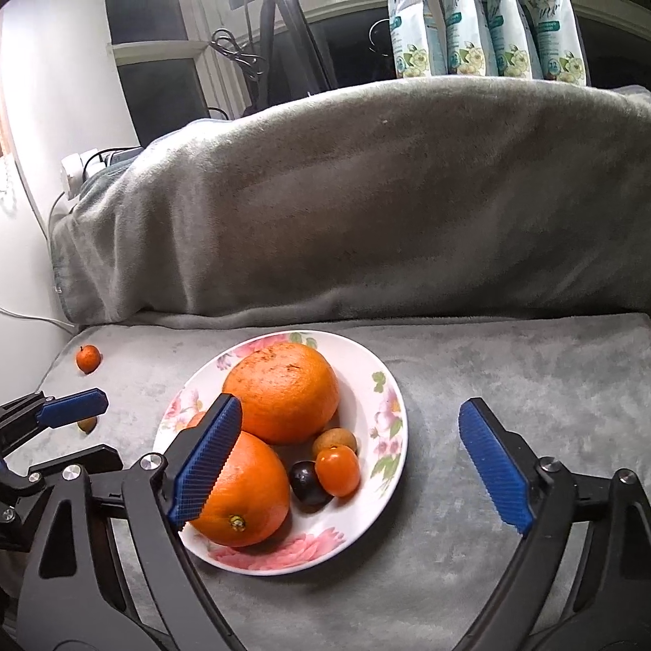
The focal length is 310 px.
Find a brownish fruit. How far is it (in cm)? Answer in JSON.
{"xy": [335, 441], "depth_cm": 16.7}
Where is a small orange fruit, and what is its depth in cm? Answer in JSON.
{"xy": [88, 358], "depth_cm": 31.3}
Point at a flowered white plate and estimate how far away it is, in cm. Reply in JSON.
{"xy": [386, 395], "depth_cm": 18.3}
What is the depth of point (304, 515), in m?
0.15
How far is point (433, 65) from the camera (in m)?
0.26
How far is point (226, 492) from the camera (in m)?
0.11
